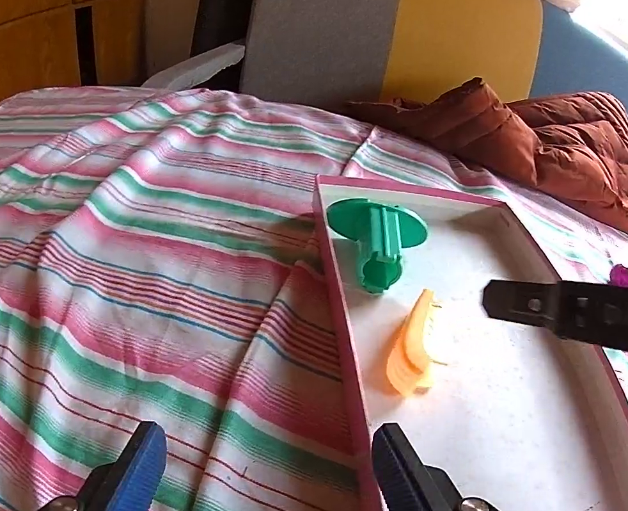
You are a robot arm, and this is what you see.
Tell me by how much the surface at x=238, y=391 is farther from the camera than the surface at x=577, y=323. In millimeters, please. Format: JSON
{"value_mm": 72}
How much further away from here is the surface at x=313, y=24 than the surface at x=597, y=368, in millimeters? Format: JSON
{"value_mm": 688}
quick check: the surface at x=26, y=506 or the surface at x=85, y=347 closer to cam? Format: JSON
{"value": "surface at x=26, y=506"}
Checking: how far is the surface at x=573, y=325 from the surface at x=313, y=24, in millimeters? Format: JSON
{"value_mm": 1013}
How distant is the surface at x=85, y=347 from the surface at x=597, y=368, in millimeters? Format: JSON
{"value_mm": 331}
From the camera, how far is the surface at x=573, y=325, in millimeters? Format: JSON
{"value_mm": 108}
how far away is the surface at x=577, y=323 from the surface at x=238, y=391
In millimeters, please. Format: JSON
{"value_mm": 150}
